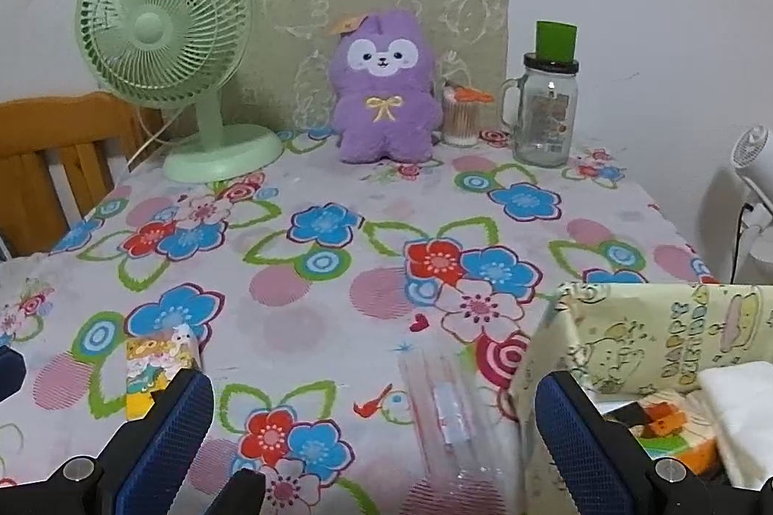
> Where in 3D space is the green desk fan, relative to the camera? Use the camera axes x forward, y right, z up and give the answer in inches.
(15.2, -8.6, 9.8)
> What translation vector, in inches, points from the camera to the purple plush toy? Axes: x forward, y right, z up.
(21.3, 0.5, 9.5)
